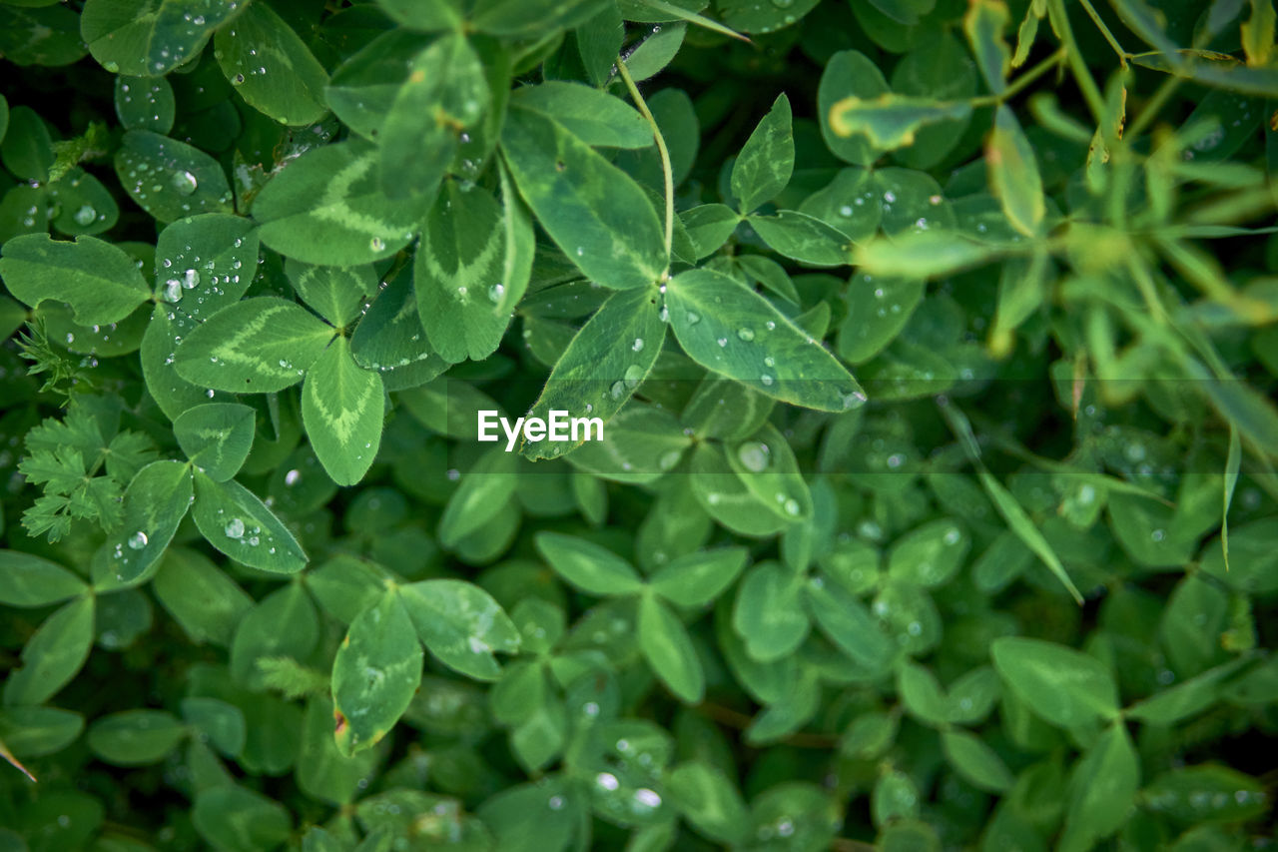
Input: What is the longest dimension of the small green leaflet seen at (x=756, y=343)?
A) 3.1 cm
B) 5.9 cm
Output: A
